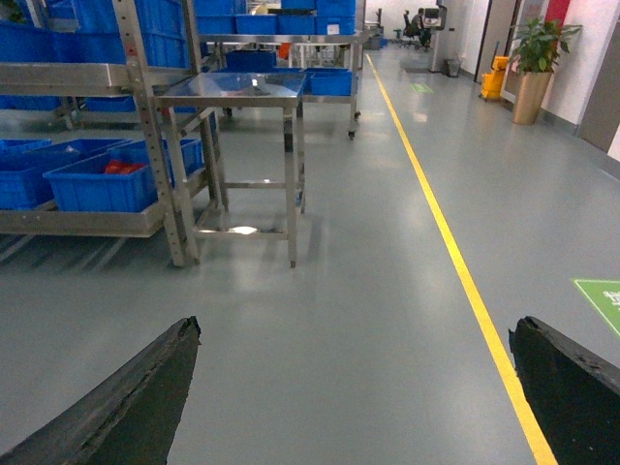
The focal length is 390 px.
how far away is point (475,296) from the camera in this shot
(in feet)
5.5 feet.

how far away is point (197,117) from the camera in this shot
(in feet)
5.9 feet.

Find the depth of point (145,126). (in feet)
4.8 feet.

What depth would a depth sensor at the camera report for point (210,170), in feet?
7.3 feet.

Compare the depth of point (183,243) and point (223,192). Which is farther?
Point (223,192).

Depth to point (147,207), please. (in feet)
5.3 feet.

